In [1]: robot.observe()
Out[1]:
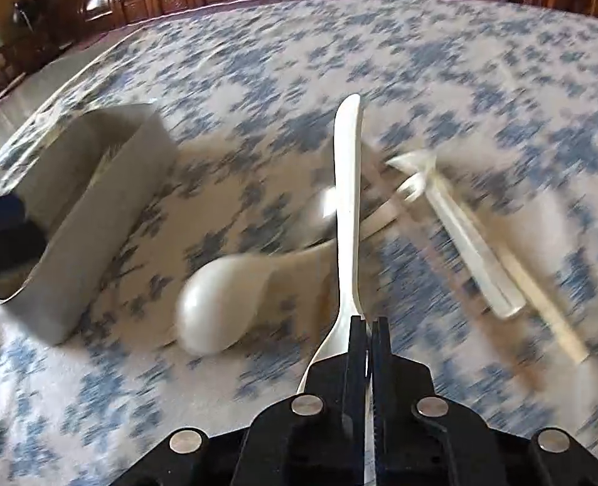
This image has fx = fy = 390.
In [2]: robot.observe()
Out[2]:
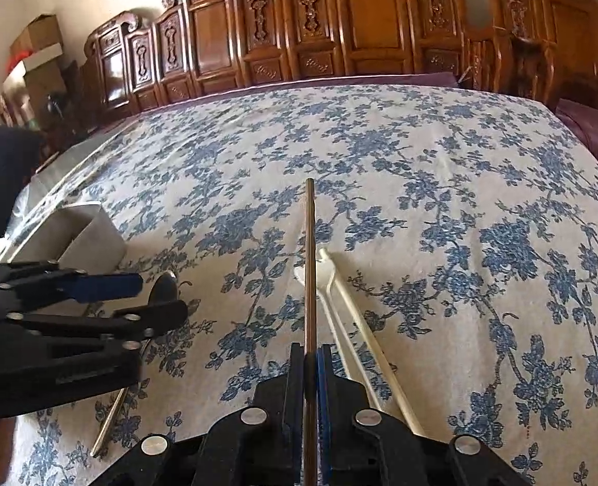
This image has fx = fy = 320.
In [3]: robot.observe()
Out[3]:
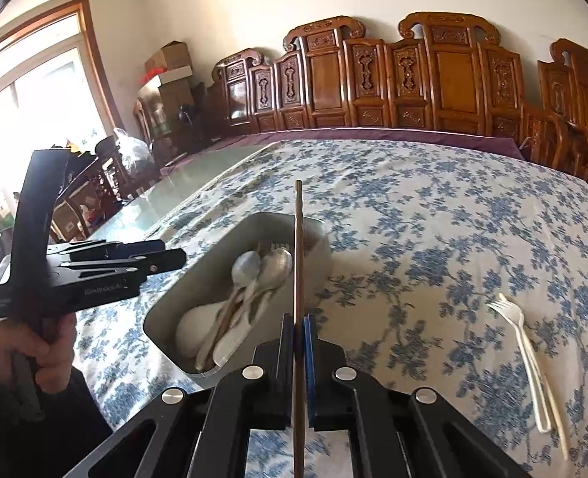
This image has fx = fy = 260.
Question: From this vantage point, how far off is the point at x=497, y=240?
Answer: About 26 cm

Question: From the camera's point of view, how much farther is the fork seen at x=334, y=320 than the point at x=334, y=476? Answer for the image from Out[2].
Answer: About 12 cm

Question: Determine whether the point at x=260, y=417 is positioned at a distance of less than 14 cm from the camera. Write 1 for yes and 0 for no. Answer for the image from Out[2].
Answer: 1

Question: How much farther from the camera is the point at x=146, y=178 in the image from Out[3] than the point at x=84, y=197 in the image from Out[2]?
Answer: 118 cm

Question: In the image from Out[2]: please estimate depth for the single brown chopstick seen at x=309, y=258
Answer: About 16 cm

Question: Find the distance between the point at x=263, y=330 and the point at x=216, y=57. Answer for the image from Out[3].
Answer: About 213 cm

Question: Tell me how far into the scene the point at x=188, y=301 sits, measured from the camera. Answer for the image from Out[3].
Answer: About 27 cm

